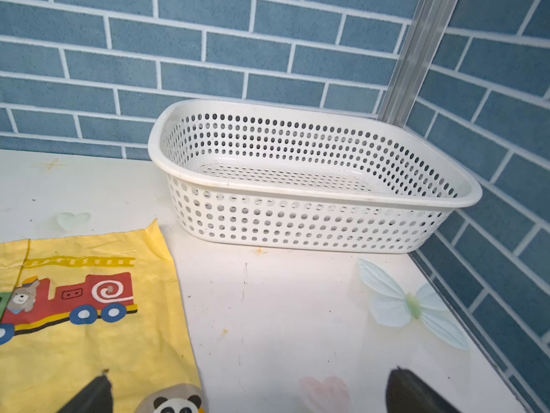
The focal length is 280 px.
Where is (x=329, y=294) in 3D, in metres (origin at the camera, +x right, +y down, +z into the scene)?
(0.052, 0.081, 0.283)

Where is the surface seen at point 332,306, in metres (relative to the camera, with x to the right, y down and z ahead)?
(0.053, 0.089, 0.272)

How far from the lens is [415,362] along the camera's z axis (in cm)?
24.5

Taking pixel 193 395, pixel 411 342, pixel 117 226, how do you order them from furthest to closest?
pixel 117 226 > pixel 411 342 > pixel 193 395

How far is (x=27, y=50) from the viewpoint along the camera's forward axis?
0.35 meters

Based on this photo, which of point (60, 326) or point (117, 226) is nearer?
point (60, 326)

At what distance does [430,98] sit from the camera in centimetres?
44.3

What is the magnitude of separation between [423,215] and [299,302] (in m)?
0.15

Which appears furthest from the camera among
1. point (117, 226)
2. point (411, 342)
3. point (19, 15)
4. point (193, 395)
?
point (19, 15)

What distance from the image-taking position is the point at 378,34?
1.433 ft

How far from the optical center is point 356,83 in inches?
18.28

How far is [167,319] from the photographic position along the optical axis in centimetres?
22.0

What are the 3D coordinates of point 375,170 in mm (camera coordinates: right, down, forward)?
(158, -53, 479)

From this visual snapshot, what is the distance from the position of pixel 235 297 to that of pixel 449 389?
0.598 feet

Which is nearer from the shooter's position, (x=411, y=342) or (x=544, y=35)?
(x=411, y=342)

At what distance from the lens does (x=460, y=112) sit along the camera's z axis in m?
0.40

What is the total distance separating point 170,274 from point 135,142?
0.879ft

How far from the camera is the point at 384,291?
0.30 meters

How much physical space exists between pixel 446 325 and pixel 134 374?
27.9cm

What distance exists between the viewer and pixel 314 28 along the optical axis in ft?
1.35

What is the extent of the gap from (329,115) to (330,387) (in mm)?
350

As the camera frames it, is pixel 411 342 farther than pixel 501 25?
No

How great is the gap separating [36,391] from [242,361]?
138 mm
